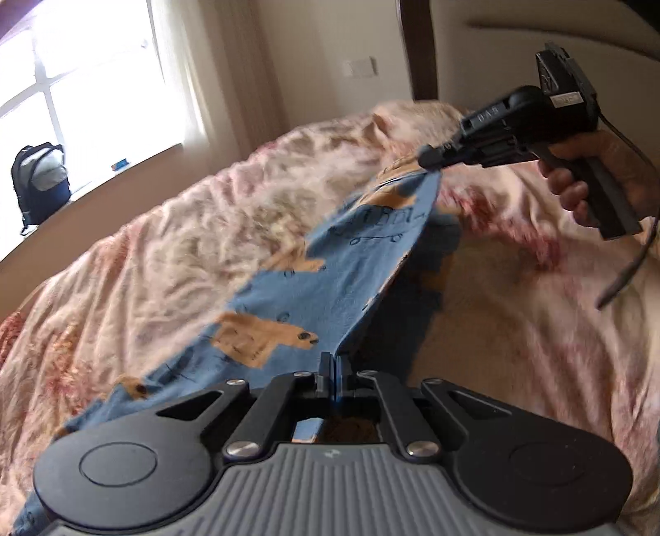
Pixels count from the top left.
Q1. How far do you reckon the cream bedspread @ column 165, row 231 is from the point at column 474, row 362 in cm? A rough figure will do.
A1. 43 cm or so.

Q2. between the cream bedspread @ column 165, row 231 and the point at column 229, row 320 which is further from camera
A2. The cream bedspread @ column 165, row 231 is the farther one.

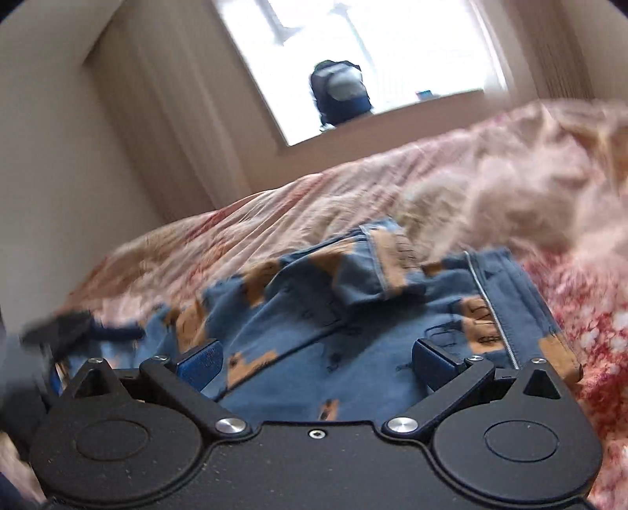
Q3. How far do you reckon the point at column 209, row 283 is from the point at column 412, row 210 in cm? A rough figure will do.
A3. 29 cm or so.

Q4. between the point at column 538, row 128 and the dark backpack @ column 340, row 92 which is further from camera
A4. The dark backpack @ column 340, row 92 is the farther one.

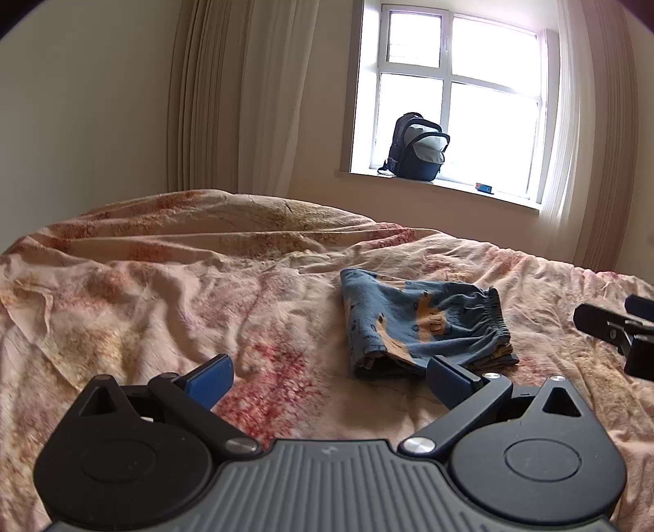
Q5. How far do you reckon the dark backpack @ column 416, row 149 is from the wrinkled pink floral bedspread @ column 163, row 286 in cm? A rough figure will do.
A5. 171 cm or so.

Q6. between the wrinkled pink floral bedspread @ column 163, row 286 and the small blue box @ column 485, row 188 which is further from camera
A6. The small blue box is the farther one.

